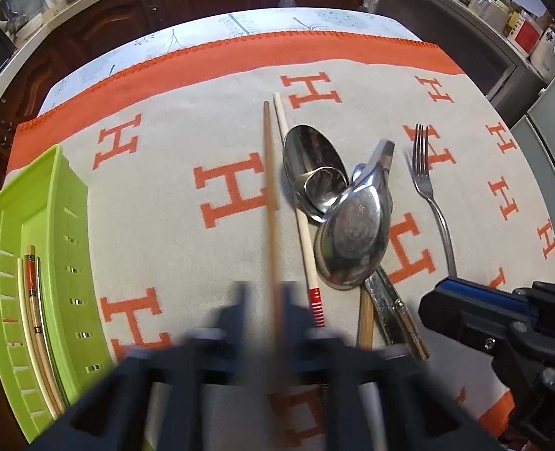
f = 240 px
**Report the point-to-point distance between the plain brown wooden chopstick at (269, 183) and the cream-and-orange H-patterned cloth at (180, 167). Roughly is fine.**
63mm

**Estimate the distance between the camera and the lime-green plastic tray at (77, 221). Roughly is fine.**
121mm

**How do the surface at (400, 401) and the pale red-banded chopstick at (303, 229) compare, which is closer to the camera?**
The surface at (400, 401)

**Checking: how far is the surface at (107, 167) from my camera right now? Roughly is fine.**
149mm

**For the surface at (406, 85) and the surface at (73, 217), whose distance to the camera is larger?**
The surface at (406, 85)

